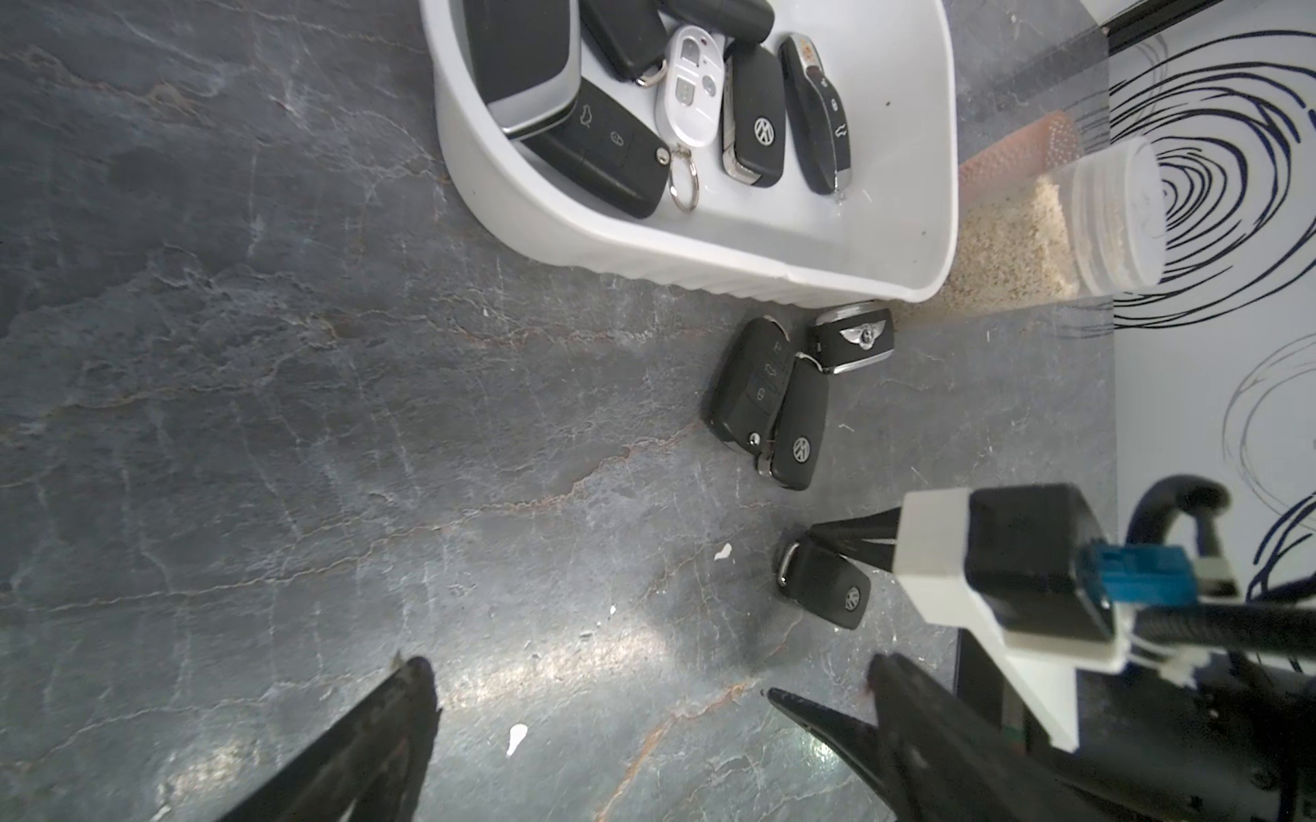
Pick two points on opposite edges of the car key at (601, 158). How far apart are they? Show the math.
Actual span ≈ 3.7 cm
Edge pixels: (580, 186), (634, 116)
Span in the image = √((634 − 580)² + (186 − 116)²) = 88 px
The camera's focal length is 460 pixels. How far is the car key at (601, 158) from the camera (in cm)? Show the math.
Depth = focal length × actual span / span in the image = 460 × 3.7 / 88 = 19.3 cm
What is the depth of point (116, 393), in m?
0.124
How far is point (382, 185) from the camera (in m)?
0.157
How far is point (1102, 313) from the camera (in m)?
0.553
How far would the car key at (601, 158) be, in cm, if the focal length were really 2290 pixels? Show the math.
Depth = focal length × actual span / span in the image = 2290 × 3.7 / 88 = 96.3 cm
